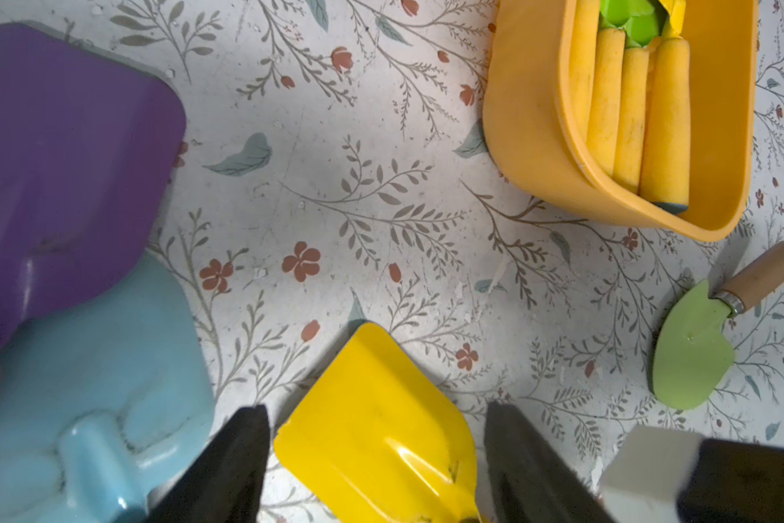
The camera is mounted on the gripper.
<question>Quick one: tapping the green trowel located at column 693, row 352 to move it nearer the purple shovel located at column 23, row 174. right or left side, as seen in the image? Return JSON.</question>
<answer>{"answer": "right"}</answer>
<question>To start with the rightmost of the two items in the image, which should the arm pick up, the purple shovel located at column 23, row 174 or the green trowel located at column 693, row 352? Return JSON.</question>
<answer>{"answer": "the green trowel"}</answer>
<question>Were the two exactly the same model, which would appear tinier in this gripper's view, the green trowel located at column 693, row 352 or the purple shovel located at column 23, row 174? Return JSON.</question>
<answer>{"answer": "the green trowel"}</answer>
